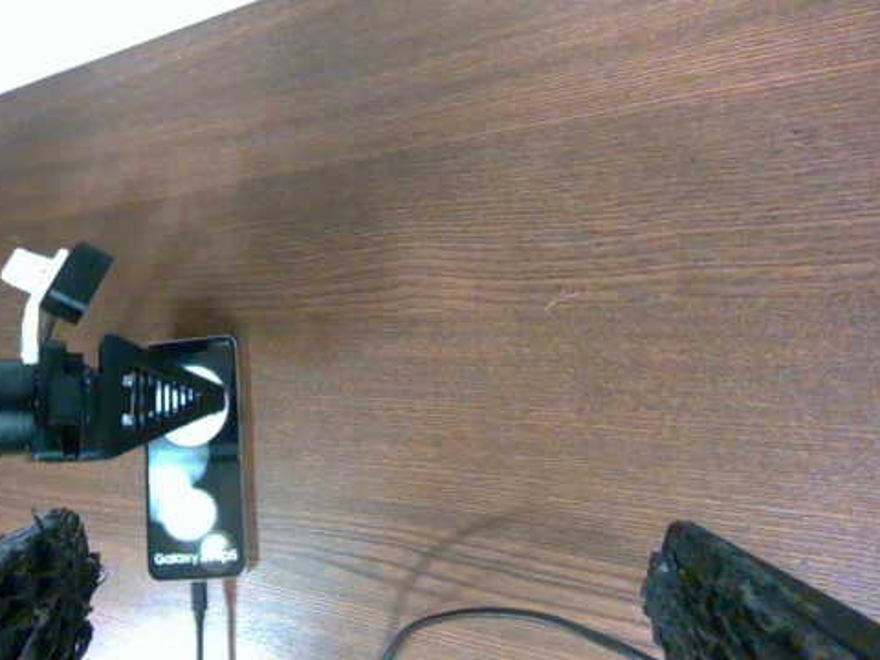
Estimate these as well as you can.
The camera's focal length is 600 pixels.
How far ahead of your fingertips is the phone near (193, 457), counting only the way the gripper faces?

0.275 m more.

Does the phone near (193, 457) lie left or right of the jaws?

Left, I think.

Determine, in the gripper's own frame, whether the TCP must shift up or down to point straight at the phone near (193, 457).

It's down.

